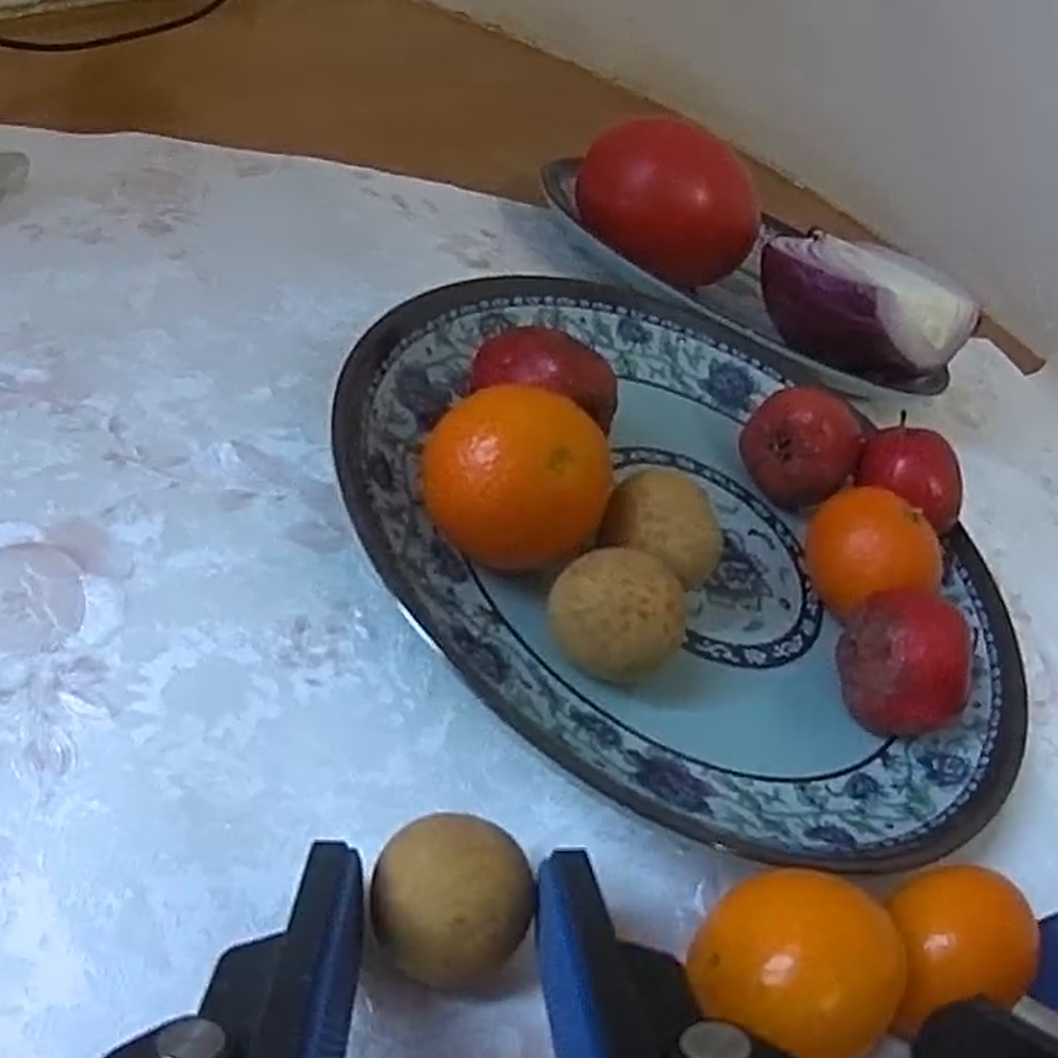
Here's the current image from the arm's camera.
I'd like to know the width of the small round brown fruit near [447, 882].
2.2 cm
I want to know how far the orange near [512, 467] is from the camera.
15.0 cm
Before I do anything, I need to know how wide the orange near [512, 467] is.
3.4 cm
